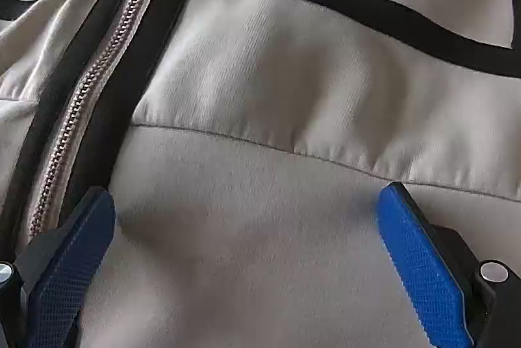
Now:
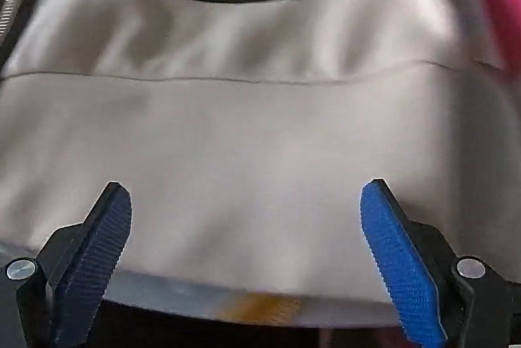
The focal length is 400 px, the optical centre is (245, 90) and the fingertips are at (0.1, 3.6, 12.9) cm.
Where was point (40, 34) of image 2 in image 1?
[204, 62]
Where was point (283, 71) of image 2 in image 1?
out of view
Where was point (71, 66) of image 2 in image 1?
[262, 131]
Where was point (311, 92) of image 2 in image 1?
out of view
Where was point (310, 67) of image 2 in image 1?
out of view
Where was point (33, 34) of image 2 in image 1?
[188, 58]
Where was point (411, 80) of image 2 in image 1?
out of view
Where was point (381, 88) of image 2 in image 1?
out of view
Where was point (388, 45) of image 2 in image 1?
out of view
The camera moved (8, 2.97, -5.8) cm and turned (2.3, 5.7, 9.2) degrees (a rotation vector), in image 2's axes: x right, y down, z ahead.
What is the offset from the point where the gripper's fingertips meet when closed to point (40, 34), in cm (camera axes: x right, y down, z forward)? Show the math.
Same point in image 1: (204, 62)
Lens distortion: too large to triangulate
Depth ~ 18.9 cm
Right of the camera ~ -10.8 cm
Down from the camera ~ -3.0 cm
From the fingertips = (right, down, depth) - fingertips = (-10.8, -3.0, 18.9) - (0.1, 3.6, 12.9) = (-10.9, -6.6, 6.0) cm
Between the fingers? no
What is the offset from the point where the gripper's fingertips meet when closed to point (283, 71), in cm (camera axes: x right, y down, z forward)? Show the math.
Same point in image 1: out of view, so can't triangulate
Depth ~ 16.9 cm
Right of the camera = (x - centre x) * depth / focal length = (283 - 245) * 16.9 / 400 = 1.6 cm
Down from the camera = (y - centre y) * depth / focal length = (71 - 90) * 16.9 / 400 = -0.8 cm
From the fingertips = (right, down, depth) - fingertips = (1.6, -0.8, 16.9) - (0.1, 3.6, 12.9) = (1.5, -4.4, 4.0) cm
Between the fingers? no
